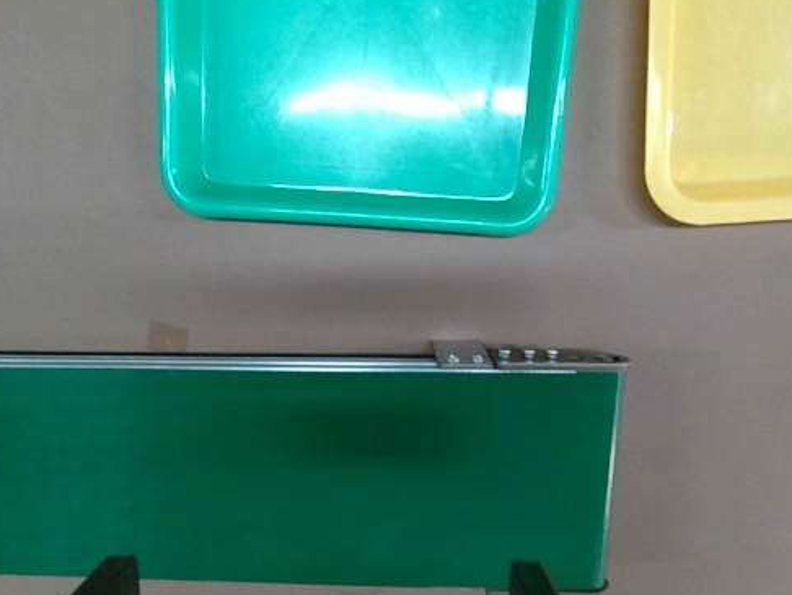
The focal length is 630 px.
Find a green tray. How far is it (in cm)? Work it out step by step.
Pixel: (380, 90)
Edge pixels: (162, 93), (566, 93)
Size in the image = 566 - 162 = 404 px
Physical size ~ 25.0 cm
Distance = focal length * physical size / size in the image = 630 * 25.0 / 404 = 39.0 cm
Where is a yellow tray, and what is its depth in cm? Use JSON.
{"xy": [768, 66], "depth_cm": 38.9}
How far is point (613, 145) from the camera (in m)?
0.408
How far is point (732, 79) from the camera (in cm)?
39.2
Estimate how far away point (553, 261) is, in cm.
42.9
